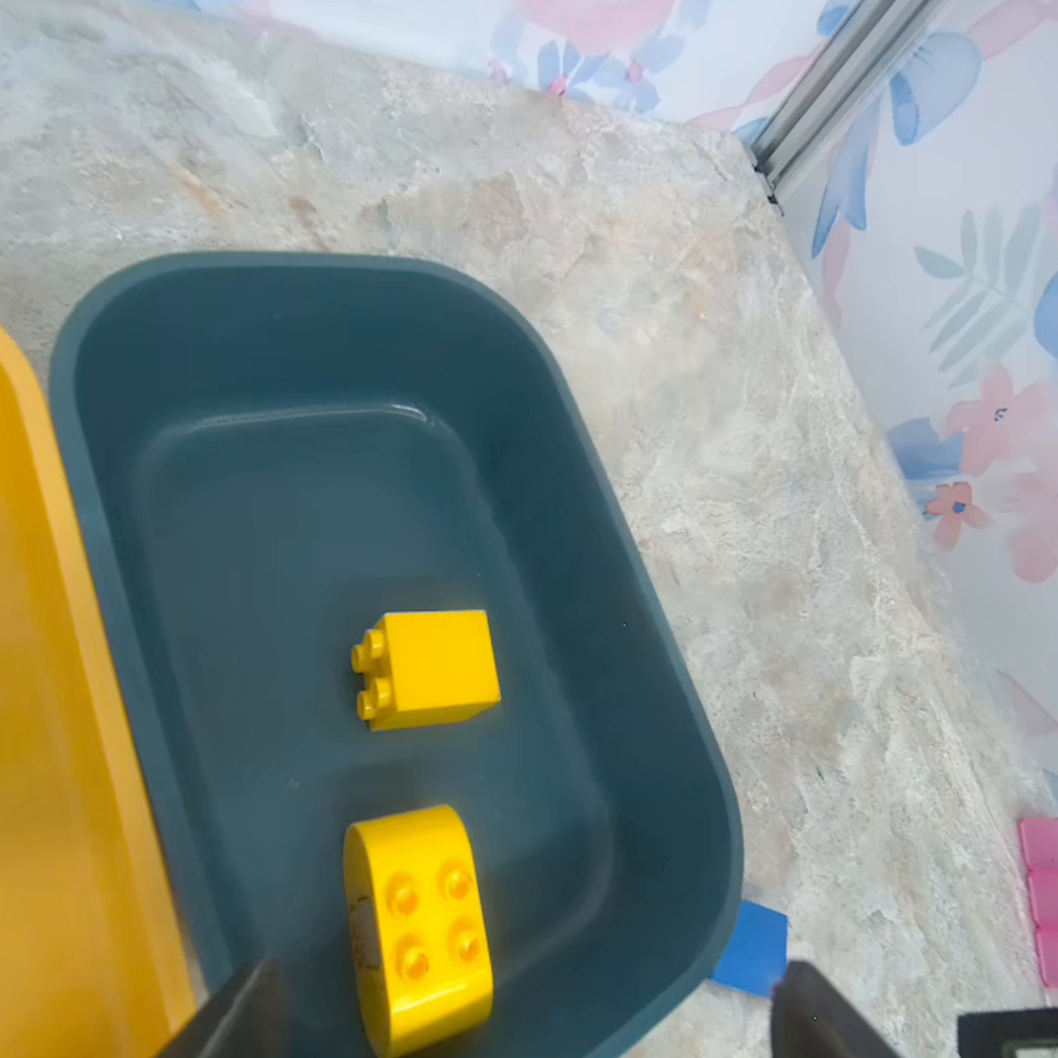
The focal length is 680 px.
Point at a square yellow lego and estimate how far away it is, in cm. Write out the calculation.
Pixel: (424, 655)
Edges: (360, 674), (494, 661)
Size in the image = sqrt((494 - 360)^2 + (674 - 661)^2) = 135 px
Physical size: about 4.7 cm
Depth = focal length * physical size / size in the image = 680 * 4.7 / 135 = 23.7 cm
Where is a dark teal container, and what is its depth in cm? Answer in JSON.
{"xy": [330, 457], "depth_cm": 27.3}
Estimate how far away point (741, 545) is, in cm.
37.3
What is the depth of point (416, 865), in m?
0.201
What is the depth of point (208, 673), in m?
0.226
